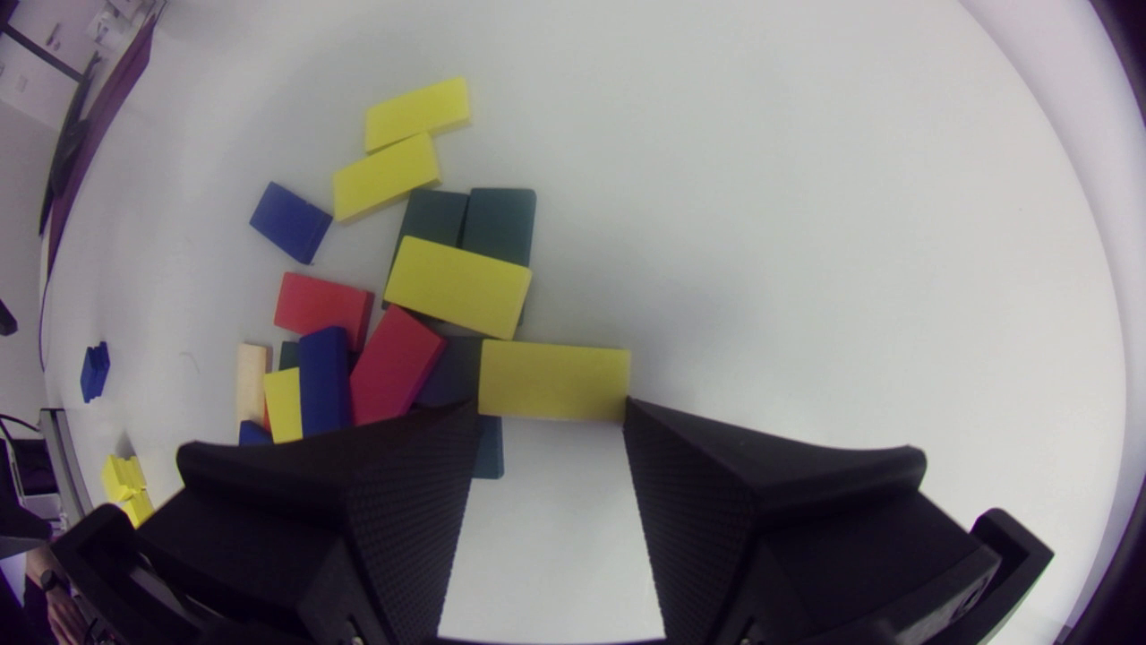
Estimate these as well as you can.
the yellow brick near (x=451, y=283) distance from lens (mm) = 116
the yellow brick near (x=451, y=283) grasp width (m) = 0.02
